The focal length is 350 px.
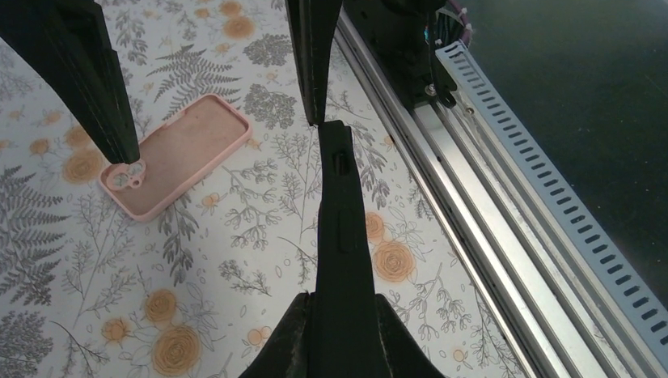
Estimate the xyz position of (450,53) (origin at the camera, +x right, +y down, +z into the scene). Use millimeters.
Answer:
(151, -175, 449)

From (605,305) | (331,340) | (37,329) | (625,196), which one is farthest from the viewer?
(625,196)

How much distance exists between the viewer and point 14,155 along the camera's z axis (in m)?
0.36

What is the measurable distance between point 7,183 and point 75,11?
32.5cm

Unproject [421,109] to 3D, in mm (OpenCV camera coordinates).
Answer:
(103, -93, 410)

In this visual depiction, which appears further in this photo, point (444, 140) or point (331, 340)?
point (444, 140)

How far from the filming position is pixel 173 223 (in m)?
0.34

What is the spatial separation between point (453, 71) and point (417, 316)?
29.8 cm

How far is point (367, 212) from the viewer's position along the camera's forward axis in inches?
13.90

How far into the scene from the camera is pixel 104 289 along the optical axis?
308 mm

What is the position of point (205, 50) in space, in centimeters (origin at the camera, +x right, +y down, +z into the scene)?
(-16.1, -17.4, 43.7)

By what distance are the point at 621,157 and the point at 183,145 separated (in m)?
0.48

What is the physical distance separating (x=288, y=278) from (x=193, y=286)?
8.5cm

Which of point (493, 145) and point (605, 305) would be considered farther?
point (493, 145)

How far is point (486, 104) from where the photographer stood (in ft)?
1.36

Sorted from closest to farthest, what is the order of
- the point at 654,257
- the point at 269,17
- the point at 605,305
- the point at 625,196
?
the point at 605,305 → the point at 654,257 → the point at 625,196 → the point at 269,17

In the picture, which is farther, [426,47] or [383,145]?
[426,47]

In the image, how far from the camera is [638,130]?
1.340 ft

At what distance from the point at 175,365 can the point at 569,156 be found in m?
0.44

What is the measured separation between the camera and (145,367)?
283mm

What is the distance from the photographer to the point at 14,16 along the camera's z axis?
4.02 inches

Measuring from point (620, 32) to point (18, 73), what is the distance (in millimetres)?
782

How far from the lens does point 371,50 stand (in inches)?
17.41
